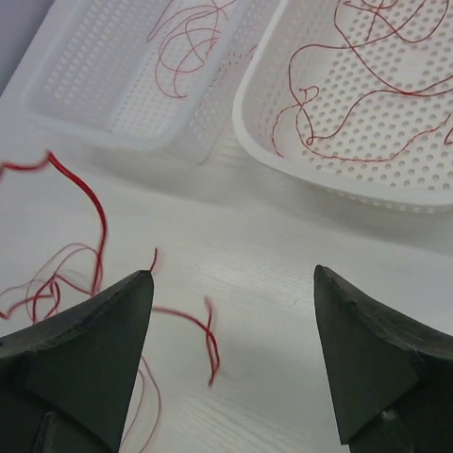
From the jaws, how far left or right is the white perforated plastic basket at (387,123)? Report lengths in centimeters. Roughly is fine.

For the white perforated plastic basket at (387,123): 15 cm right.

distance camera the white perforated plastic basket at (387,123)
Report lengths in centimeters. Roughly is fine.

37 cm from the camera.

